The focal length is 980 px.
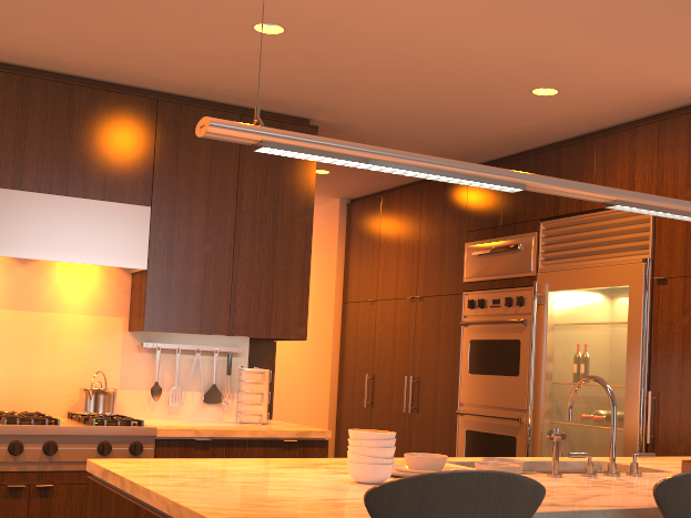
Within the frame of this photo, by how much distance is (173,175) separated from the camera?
509 cm

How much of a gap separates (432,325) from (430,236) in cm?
62

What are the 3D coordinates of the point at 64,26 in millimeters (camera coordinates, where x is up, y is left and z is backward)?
(958, 1154, -4219)

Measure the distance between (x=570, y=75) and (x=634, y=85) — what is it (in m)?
0.33

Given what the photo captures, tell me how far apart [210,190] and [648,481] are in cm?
286

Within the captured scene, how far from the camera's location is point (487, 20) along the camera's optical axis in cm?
380

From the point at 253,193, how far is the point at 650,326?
2165 millimetres

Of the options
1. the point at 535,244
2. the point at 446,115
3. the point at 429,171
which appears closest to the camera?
the point at 429,171

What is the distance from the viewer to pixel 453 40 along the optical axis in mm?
4048

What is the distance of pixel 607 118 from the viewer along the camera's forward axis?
5.06 m

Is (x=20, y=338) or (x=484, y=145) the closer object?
(x=20, y=338)

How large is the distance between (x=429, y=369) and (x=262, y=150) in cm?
404

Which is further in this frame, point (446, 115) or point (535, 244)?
point (535, 244)

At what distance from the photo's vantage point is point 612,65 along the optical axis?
4.23m

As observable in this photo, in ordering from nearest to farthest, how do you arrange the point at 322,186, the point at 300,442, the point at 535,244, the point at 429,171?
the point at 429,171 → the point at 300,442 → the point at 535,244 → the point at 322,186

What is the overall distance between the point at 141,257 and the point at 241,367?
2.96 feet

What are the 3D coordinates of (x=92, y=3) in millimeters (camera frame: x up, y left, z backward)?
(979, 969, -3934)

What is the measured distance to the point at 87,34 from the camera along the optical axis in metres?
4.31

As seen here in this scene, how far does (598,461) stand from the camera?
3.86 metres

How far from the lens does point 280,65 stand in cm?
456

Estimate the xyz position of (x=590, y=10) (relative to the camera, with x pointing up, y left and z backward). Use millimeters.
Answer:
(912, -901, -3618)

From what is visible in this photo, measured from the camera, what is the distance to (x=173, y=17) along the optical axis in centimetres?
402

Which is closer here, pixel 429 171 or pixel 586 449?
pixel 429 171
